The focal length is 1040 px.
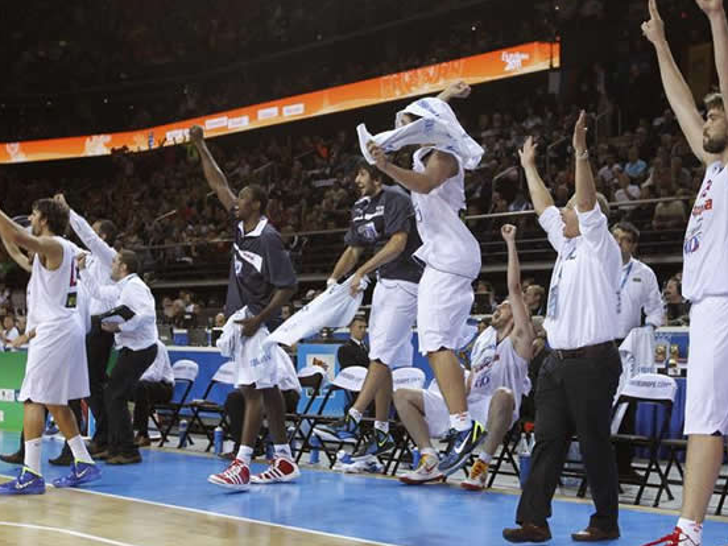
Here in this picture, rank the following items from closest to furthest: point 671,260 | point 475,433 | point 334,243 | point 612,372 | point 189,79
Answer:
point 612,372 → point 475,433 → point 671,260 → point 334,243 → point 189,79

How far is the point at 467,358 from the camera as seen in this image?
414 inches

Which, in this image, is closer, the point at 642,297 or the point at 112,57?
the point at 642,297

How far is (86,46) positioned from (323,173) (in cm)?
1444

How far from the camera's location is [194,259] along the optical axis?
23388mm

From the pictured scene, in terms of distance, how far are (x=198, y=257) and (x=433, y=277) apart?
16897 mm

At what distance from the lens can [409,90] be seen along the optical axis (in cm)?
2379

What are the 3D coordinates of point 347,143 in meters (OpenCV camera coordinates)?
(-0.40, -3.14, 25.04)

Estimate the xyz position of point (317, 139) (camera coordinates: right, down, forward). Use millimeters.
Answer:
(-1196, -3420, 26490)

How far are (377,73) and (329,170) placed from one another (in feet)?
9.65

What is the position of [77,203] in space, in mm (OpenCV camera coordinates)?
(-9155, -2209, 33066)

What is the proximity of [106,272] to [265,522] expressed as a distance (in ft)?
14.8

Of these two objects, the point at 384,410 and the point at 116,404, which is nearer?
the point at 384,410

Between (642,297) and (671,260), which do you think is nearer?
(642,297)

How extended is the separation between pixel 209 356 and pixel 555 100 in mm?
11038

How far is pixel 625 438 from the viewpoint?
7011 millimetres

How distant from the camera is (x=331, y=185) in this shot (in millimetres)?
23215

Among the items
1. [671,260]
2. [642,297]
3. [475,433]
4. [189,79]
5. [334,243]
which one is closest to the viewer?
[475,433]

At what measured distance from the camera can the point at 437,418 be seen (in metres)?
7.99

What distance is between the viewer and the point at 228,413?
9.45m

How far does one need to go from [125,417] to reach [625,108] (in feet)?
42.4

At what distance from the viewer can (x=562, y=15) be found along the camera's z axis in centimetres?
2113

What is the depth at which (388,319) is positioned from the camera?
763 centimetres
